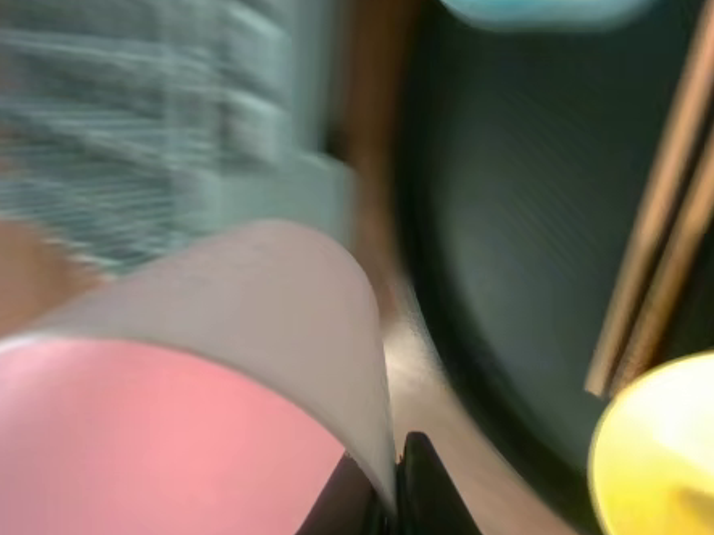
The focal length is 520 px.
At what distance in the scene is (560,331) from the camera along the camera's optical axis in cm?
25.3

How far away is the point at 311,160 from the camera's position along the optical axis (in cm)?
31.2

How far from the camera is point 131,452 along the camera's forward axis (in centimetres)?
11.7

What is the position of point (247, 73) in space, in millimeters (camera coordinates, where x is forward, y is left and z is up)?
(280, 57, 103)

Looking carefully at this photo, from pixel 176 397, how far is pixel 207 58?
0.746 feet

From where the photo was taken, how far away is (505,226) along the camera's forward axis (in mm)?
263

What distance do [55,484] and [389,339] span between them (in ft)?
0.81

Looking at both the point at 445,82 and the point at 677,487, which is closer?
the point at 677,487

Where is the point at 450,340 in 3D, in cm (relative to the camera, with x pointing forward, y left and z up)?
(29.3, -5.3, -4.1)

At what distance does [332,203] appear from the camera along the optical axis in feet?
1.10

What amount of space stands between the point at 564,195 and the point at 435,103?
0.283ft

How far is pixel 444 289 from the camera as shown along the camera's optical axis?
29.7 cm

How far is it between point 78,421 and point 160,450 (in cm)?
1.8

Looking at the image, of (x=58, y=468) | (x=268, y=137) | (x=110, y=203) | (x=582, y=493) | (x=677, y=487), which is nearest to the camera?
(x=58, y=468)

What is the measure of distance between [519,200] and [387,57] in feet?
0.38

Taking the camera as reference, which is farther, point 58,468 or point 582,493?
point 582,493

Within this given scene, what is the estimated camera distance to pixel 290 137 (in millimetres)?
297

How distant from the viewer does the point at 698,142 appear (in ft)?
0.63

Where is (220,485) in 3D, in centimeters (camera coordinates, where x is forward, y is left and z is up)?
(12.0, 3.1, -4.9)

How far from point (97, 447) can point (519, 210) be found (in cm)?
20.8

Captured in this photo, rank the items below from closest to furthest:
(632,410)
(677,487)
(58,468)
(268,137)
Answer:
(58,468) < (632,410) < (677,487) < (268,137)

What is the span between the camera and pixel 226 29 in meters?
0.27

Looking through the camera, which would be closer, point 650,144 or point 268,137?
point 650,144
